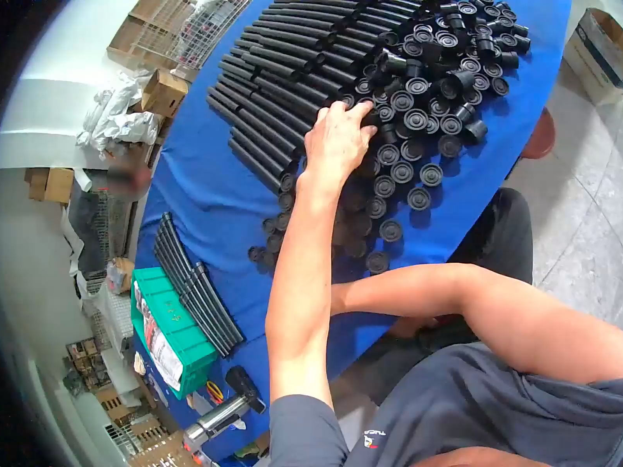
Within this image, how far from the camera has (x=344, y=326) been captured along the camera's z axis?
1.283 ft

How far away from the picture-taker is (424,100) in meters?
0.305

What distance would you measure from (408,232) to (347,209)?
10.7cm

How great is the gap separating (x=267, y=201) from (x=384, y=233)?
0.809ft

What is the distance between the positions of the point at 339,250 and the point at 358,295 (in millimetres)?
85

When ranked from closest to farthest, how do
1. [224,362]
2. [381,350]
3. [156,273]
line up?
1. [381,350]
2. [224,362]
3. [156,273]

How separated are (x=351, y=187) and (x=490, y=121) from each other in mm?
264

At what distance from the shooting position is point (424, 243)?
1.155 ft

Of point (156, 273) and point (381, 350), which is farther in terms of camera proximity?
point (156, 273)

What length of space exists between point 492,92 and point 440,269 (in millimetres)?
312

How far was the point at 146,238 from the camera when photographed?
2.738 ft

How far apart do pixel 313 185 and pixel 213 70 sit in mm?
661

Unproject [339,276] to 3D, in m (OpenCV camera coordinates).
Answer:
(0.047, 0.074, 0.402)

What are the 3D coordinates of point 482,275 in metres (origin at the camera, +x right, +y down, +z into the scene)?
(0.218, 0.055, 0.247)

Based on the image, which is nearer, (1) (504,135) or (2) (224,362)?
(1) (504,135)

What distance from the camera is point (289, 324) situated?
25.9 cm

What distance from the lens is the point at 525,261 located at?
1.087ft

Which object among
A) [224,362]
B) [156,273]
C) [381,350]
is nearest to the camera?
[381,350]

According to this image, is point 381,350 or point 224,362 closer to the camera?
point 381,350

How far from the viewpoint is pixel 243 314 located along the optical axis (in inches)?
21.16

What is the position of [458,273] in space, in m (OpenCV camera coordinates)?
(0.194, 0.054, 0.272)

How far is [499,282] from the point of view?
214 millimetres

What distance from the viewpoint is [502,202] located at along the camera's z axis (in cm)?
35.0
